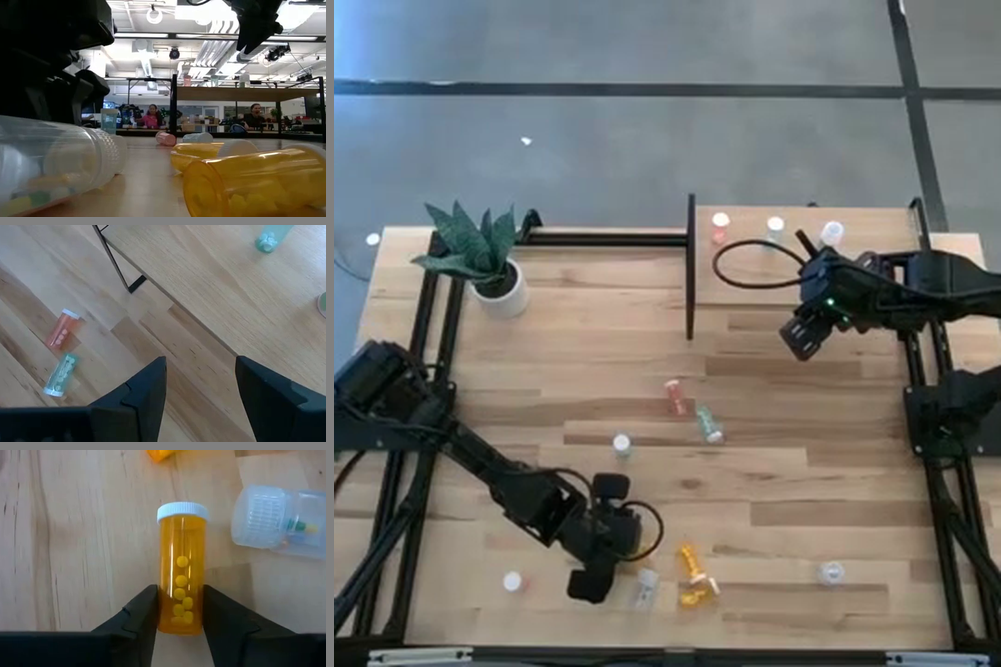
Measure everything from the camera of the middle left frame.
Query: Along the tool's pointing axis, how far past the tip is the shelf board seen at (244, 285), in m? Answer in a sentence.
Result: The forward offset of the shelf board seen at (244, 285) from the gripper's fingertips along the approach axis is 0.119m.
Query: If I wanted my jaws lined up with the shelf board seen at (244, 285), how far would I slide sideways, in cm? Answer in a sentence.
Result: With respect to the gripper tips, the lateral displacement of the shelf board seen at (244, 285) is 5.1cm right.
